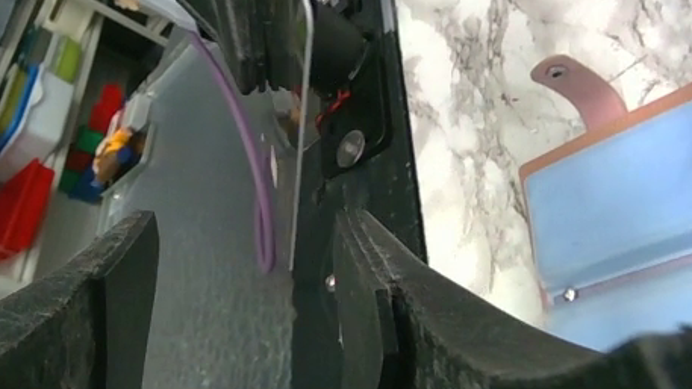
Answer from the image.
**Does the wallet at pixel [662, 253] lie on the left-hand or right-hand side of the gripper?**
right

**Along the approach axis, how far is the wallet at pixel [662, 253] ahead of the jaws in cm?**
5.4 centimeters

